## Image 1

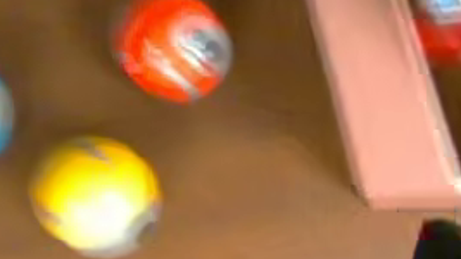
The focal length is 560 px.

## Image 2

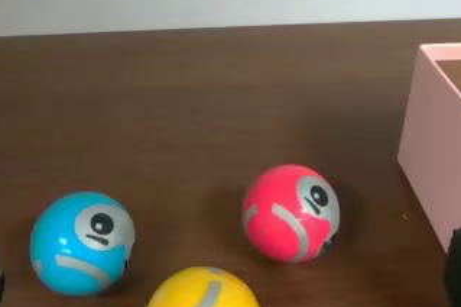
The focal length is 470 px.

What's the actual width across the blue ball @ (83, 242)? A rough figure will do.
2 inches

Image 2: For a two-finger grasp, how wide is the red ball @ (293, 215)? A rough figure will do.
Close to 2 inches.

